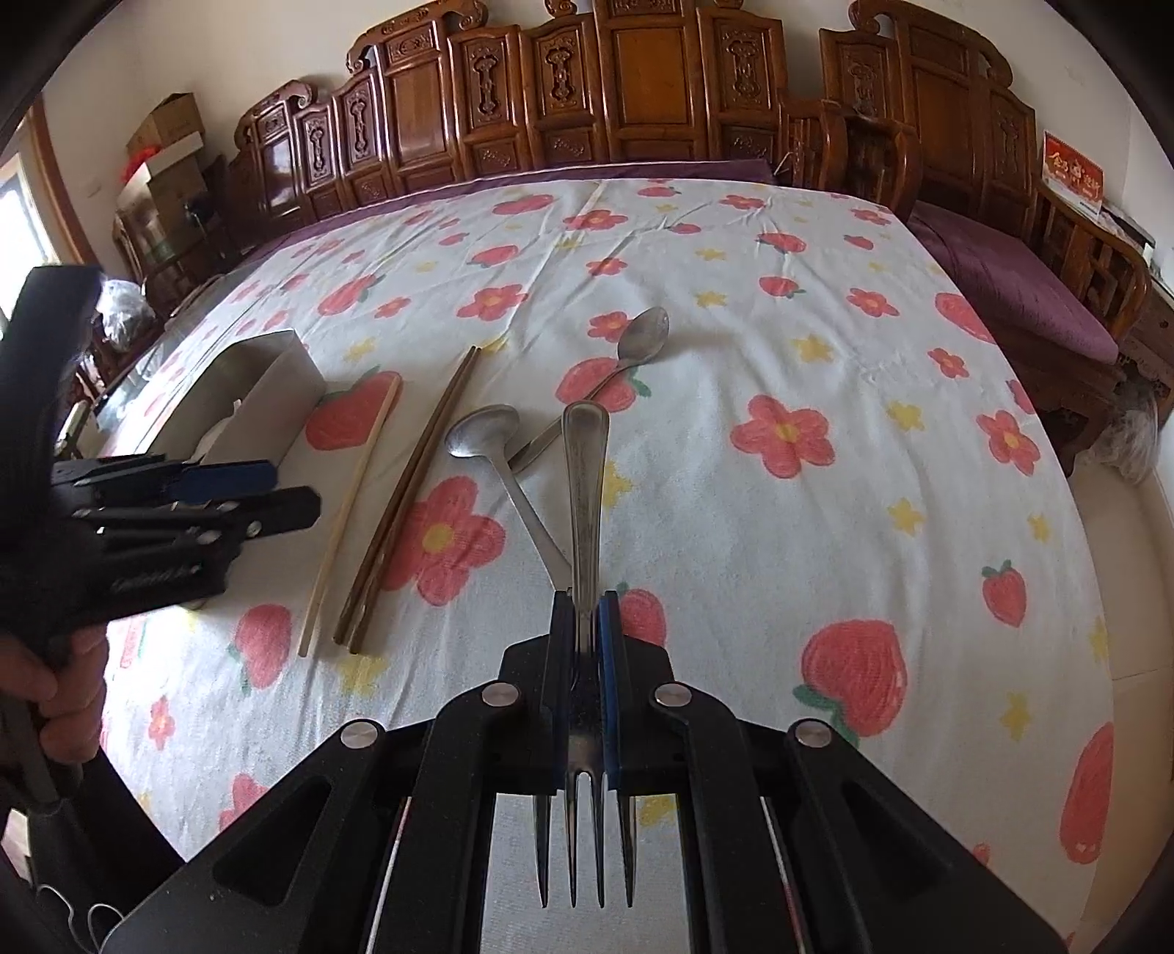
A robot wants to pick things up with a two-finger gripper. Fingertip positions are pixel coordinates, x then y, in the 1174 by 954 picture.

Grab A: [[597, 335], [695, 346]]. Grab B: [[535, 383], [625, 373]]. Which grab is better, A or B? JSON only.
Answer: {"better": "A", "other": "misses"}

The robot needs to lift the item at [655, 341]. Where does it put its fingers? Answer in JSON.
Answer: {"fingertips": [[601, 341], [685, 338]]}

